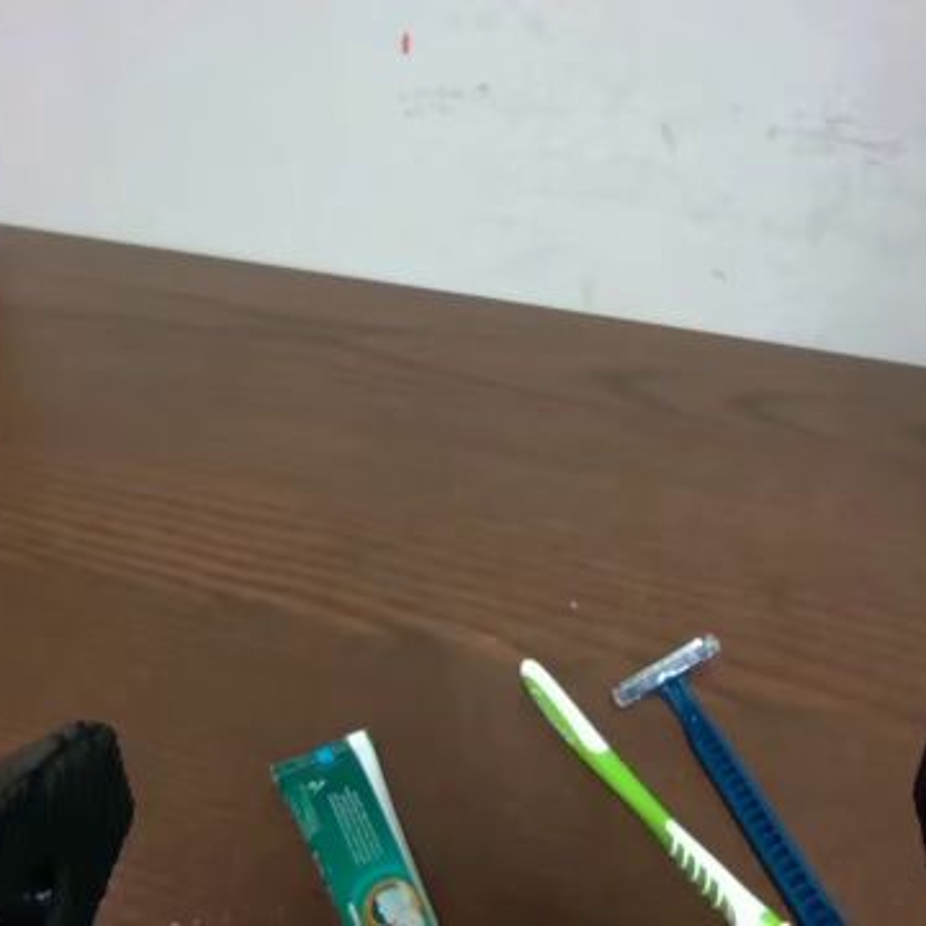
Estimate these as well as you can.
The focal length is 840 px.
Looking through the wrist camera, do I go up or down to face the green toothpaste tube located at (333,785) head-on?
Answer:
Down.
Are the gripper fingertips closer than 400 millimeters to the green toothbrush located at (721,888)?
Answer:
Yep.
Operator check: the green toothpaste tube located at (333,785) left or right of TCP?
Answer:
Left.
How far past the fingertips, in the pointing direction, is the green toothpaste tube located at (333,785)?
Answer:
121 millimeters.
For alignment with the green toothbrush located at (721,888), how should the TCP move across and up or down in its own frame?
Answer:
65 millimeters to the right, 148 millimeters down.
